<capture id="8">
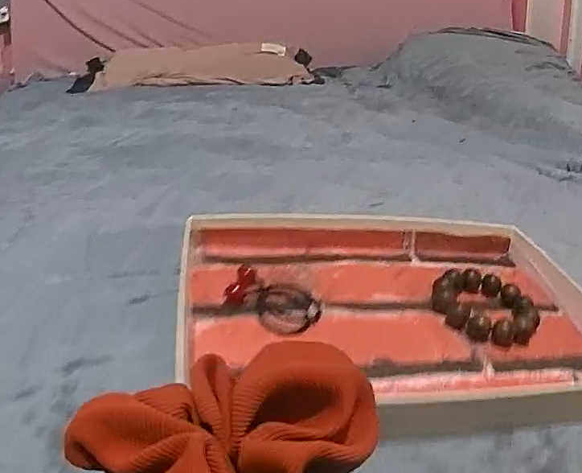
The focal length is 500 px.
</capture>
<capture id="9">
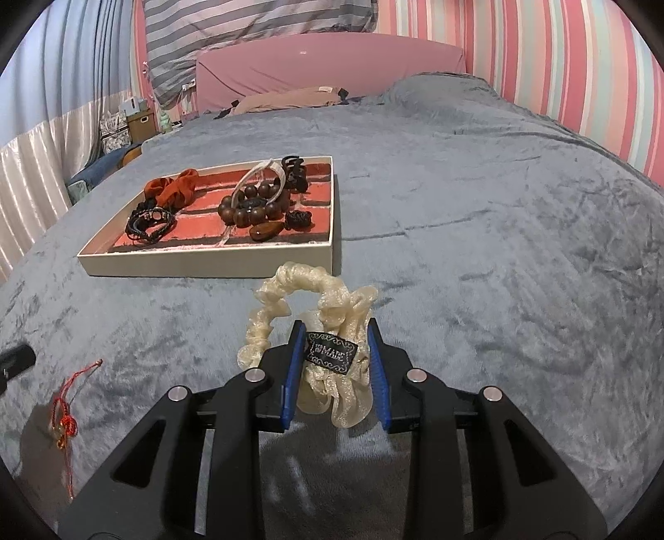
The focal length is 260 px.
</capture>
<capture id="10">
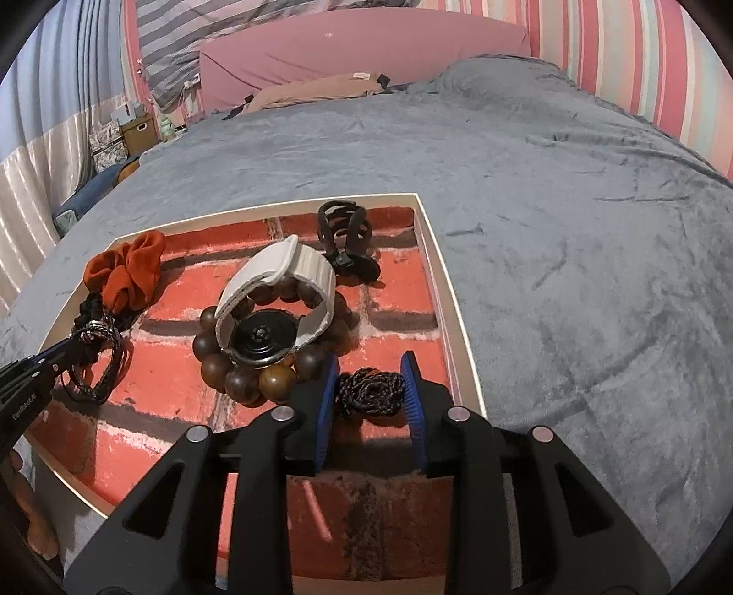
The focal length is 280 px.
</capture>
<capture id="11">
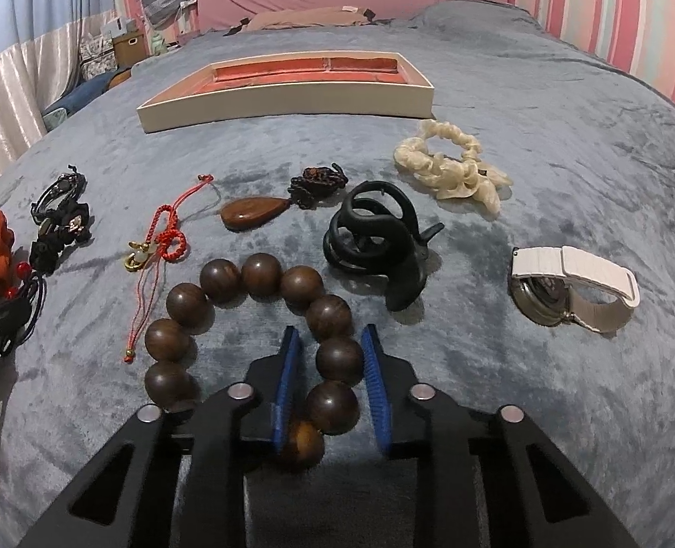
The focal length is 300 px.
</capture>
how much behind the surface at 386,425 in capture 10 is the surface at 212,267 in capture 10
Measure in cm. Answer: around 9.6 centimetres
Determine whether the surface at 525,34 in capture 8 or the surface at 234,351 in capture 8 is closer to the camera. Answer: the surface at 234,351 in capture 8
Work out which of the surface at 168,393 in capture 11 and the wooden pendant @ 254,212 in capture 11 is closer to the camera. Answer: the surface at 168,393 in capture 11
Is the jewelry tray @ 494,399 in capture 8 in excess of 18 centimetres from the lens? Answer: yes
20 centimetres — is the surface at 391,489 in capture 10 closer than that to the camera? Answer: yes
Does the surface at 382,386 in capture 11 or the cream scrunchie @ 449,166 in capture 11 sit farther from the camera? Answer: the cream scrunchie @ 449,166 in capture 11
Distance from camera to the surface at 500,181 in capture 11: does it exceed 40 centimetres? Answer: no
